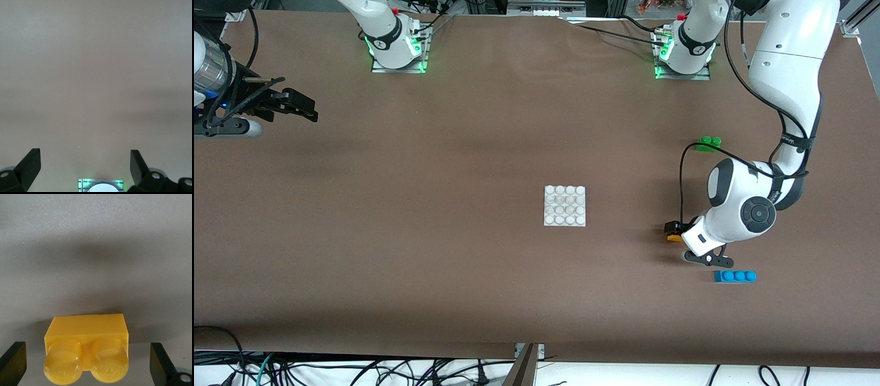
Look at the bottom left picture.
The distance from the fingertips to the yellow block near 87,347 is 0.4 inches.
